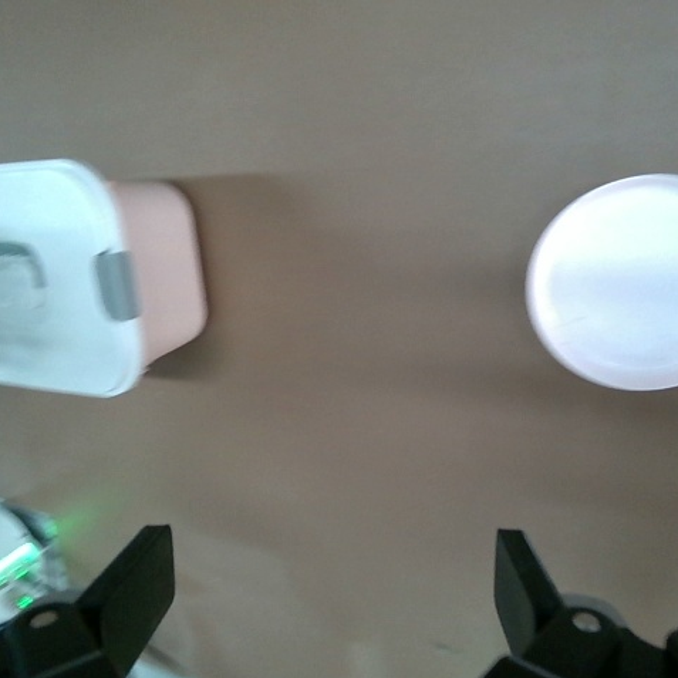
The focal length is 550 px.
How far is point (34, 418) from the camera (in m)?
0.893
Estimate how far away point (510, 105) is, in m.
0.483
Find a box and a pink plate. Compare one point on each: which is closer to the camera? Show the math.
Box: pixel (24, 277), depth ≈ 57.0 cm
Pink plate: pixel (650, 280), depth ≈ 47.4 cm
Depths: 47.4 < 57.0
Answer: pink plate
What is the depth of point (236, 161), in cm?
60.9
